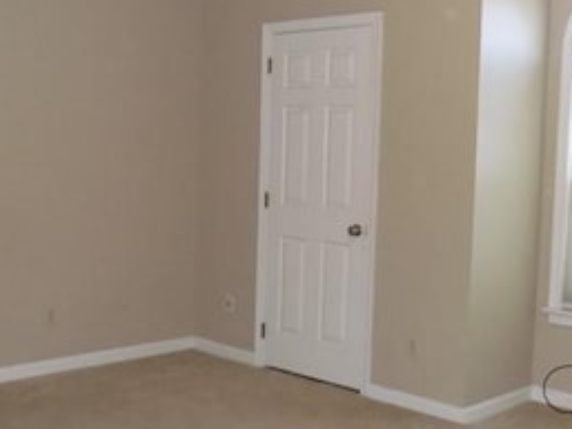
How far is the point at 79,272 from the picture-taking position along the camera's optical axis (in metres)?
5.60

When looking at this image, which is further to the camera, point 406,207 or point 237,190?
point 237,190

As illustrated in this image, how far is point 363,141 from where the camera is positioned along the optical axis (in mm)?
5301

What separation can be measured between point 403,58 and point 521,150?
0.79m

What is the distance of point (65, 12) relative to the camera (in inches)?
213

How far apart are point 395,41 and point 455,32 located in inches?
14.1

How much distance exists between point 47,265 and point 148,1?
179 centimetres

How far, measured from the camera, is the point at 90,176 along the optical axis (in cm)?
564

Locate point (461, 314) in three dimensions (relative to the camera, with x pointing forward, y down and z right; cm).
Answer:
(488, 51, 88)

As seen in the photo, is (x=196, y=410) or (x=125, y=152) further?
(x=125, y=152)

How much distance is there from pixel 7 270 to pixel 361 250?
2030 mm

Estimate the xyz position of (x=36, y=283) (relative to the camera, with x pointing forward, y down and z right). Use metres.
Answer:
(5.38, 0.41, -1.48)

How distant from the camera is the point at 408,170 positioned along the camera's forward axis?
16.7 ft

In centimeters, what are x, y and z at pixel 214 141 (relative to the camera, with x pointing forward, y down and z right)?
(615, -48, -48)

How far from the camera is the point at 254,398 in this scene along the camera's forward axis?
519 cm

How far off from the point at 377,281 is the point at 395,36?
4.37ft

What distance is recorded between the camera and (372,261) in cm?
528

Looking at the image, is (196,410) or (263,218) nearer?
(196,410)

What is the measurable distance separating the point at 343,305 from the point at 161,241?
4.45 feet

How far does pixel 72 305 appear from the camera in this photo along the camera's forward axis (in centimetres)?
558

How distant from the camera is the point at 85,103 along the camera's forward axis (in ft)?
18.3
